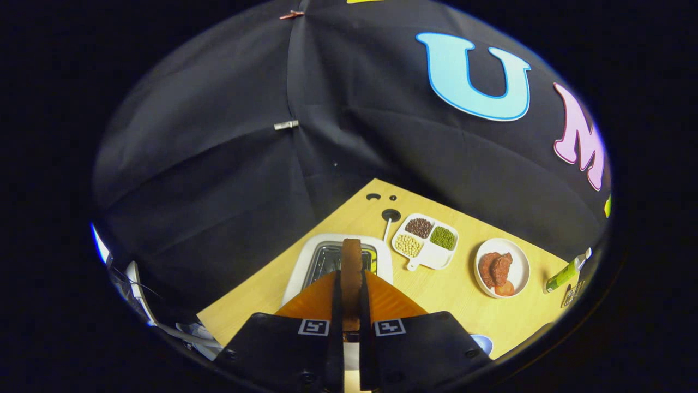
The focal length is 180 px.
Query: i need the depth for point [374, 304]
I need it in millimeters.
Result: 93 millimeters
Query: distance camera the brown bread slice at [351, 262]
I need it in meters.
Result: 0.132 meters
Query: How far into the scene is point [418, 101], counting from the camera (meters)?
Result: 0.402 meters
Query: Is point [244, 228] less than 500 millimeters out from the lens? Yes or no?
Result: no
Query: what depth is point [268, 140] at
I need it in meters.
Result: 0.589 meters
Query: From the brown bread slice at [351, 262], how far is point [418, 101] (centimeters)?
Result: 50.1 centimeters
